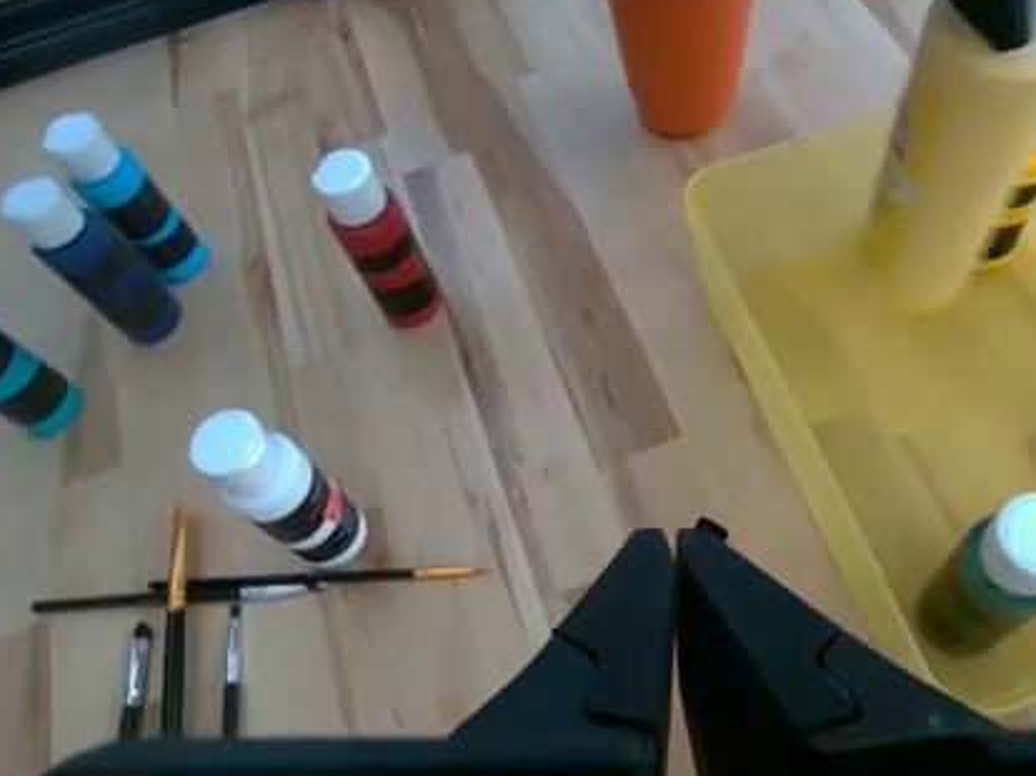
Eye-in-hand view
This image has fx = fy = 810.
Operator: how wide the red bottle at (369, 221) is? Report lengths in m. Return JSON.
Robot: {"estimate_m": 0.029}
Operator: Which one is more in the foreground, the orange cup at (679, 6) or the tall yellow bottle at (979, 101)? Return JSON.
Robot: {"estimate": "tall yellow bottle"}
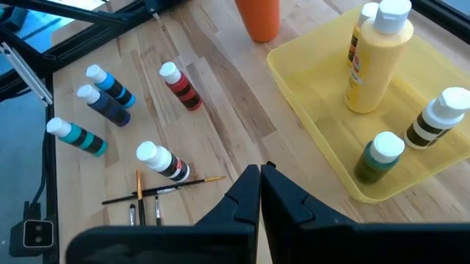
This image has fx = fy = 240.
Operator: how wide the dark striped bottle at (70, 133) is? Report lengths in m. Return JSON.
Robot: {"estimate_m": 0.032}
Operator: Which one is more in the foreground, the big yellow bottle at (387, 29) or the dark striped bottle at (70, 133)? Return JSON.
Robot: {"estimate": "big yellow bottle"}
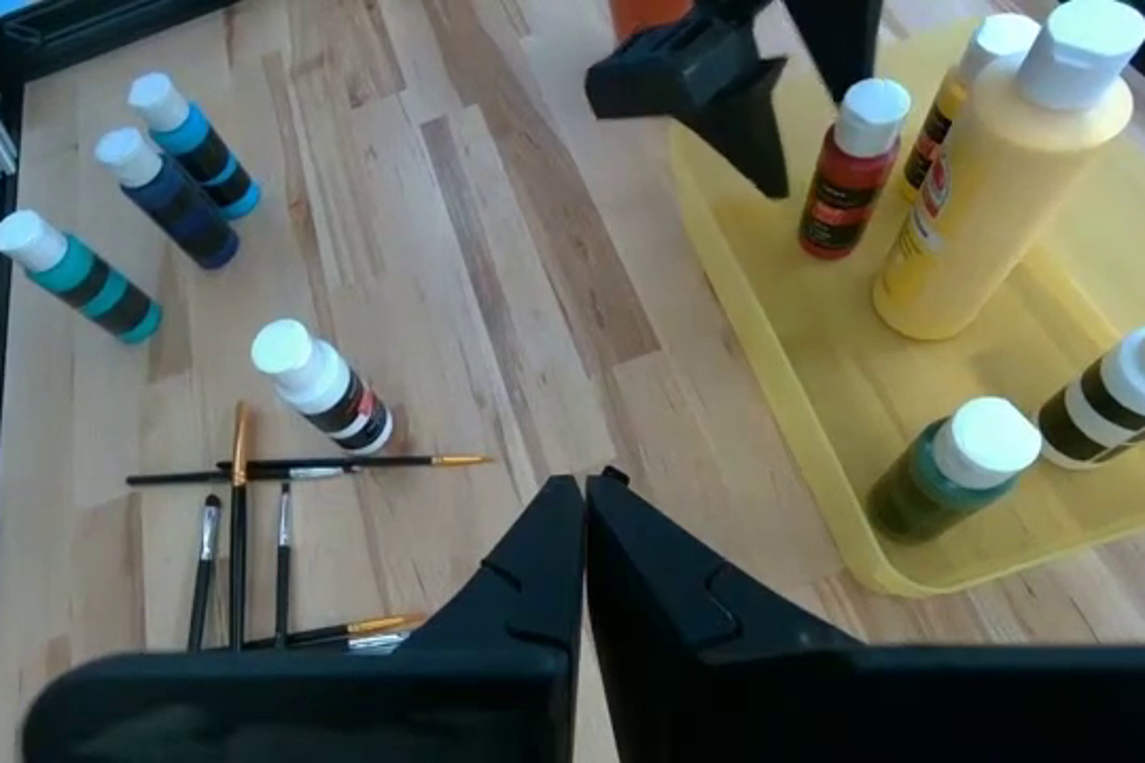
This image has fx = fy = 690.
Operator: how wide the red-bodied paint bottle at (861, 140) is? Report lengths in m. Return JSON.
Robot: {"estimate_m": 0.032}
